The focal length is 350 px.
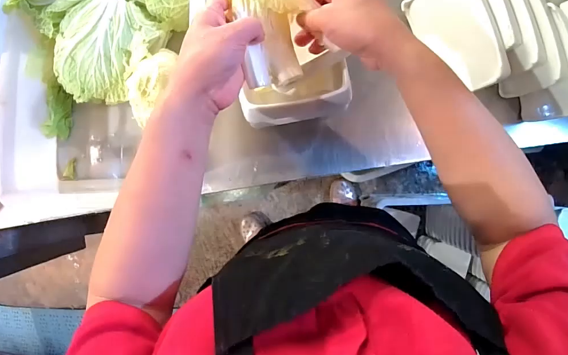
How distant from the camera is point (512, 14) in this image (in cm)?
36.5

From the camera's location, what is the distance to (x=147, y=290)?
0.276 meters

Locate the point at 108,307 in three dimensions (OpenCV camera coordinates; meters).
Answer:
(-0.143, 0.106, 0.249)

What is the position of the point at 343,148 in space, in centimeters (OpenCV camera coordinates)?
(8.3, -4.0, 48.7)

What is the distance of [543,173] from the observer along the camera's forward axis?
44.25 inches

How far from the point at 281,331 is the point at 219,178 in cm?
31.7

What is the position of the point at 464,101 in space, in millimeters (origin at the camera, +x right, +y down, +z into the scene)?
(148, -64, 257)

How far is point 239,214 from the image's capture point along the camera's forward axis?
1.289 meters

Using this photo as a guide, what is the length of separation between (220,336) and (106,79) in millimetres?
372

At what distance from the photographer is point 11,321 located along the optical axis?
52.39 inches

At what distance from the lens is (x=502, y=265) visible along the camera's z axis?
24.9 centimetres

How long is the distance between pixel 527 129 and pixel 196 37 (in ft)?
1.722

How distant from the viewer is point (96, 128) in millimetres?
497

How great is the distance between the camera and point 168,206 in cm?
28.3

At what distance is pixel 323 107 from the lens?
39.1 cm

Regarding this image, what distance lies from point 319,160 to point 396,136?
0.389 ft
